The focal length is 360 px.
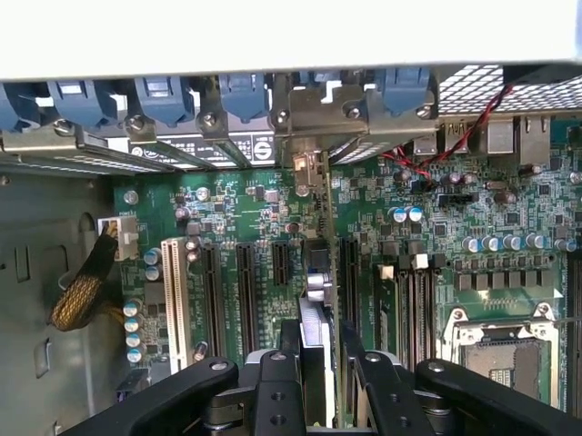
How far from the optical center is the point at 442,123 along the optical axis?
0.192 metres

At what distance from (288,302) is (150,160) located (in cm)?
11.5

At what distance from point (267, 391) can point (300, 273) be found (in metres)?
0.131

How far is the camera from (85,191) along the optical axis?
19.2cm

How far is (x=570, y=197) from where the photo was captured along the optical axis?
21.9cm

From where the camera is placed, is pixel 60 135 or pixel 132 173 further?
pixel 132 173

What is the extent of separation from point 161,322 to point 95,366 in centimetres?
3.9

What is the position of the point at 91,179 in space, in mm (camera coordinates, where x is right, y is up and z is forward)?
(-109, 24, 195)

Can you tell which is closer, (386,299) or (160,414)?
(160,414)

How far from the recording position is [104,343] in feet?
0.653

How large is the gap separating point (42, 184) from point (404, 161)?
0.559 feet

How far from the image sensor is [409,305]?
21.6 centimetres

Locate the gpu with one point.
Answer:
(314, 301)

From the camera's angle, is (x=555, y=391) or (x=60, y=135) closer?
(x=60, y=135)

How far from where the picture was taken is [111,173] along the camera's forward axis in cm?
18.1

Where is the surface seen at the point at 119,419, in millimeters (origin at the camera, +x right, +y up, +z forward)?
(-36, -42, 75)

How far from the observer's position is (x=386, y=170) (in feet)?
0.699

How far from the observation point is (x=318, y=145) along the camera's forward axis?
12.2 centimetres
